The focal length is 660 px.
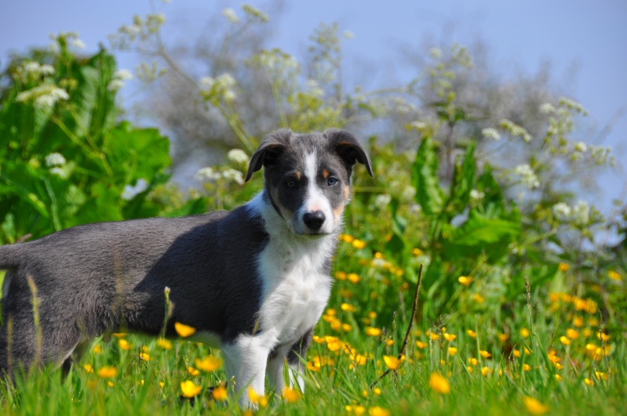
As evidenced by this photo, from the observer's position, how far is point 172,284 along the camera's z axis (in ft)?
12.4

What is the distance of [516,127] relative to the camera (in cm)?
557

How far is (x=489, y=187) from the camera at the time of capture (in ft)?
18.5

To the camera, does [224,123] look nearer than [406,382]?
No

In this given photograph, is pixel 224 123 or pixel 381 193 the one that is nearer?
pixel 381 193

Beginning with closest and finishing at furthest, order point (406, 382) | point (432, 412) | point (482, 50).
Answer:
point (432, 412), point (406, 382), point (482, 50)

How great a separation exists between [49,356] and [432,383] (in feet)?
7.22

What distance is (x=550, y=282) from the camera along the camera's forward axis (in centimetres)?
637

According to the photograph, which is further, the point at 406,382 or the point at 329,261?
the point at 329,261

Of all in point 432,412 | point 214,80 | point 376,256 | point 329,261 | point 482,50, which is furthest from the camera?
point 482,50

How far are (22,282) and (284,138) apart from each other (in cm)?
167

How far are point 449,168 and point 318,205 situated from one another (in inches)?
145

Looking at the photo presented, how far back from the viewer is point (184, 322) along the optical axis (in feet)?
12.3

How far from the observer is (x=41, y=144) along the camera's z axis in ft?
20.9

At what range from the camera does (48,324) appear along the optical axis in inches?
137

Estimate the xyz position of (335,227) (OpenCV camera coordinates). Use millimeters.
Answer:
(129, 115, 3855)

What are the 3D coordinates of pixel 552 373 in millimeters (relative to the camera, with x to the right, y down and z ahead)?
(1094, 759, 3008)

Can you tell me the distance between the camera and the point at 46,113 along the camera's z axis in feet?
19.0

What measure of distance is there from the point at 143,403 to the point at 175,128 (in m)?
12.5

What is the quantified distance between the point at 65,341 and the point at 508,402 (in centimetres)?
229

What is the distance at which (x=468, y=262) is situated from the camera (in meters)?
5.58

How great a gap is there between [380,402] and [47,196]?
3.73 meters

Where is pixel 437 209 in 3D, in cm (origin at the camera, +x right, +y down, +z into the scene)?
(103, 1, 546)
